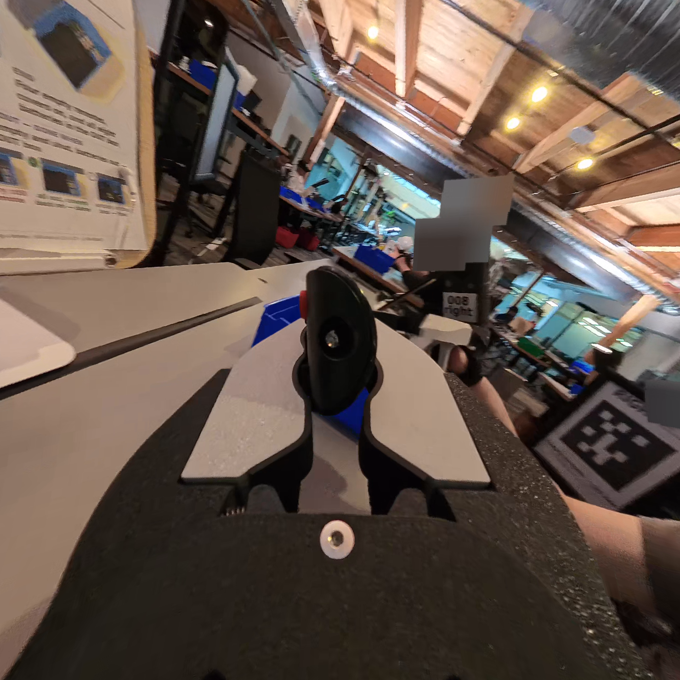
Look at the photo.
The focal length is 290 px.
The camera is separated from the black remote at (338, 342) by 3 inches.
Going straight from the black remote at (338, 342) to the spot at pixel (519, 17) covers 159 inches.
Seen from the camera, the spot at pixel (572, 109) lies at a depth of 142 inches.
Relative to the camera, the spot at pixel (379, 382) sits at a depth of 4 inches.
As for the spot at pixel (292, 256) and the spot at pixel (519, 17), the farther away is the spot at pixel (519, 17).
Seen from the camera, the spot at pixel (52, 560) lies at a depth of 8 inches.
